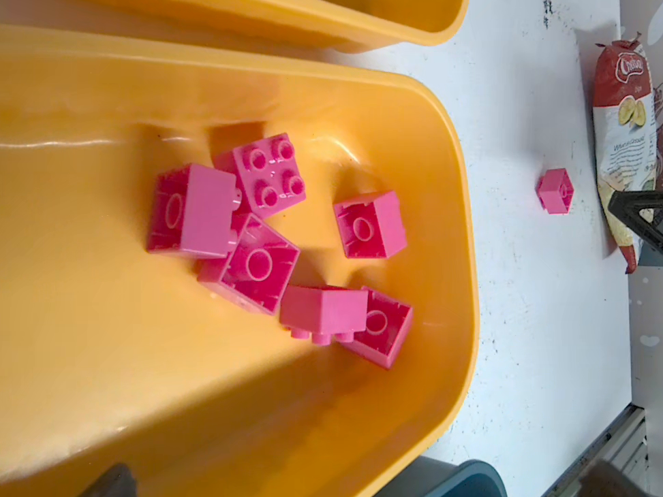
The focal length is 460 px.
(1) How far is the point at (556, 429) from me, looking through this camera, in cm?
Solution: 49.2 cm.
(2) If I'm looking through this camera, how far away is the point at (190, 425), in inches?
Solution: 8.2 in.
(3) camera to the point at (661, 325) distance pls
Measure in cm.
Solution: 70.0 cm.
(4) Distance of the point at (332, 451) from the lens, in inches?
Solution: 8.5 in.
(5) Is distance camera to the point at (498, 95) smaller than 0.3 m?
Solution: No.
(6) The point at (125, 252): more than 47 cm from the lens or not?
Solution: No.
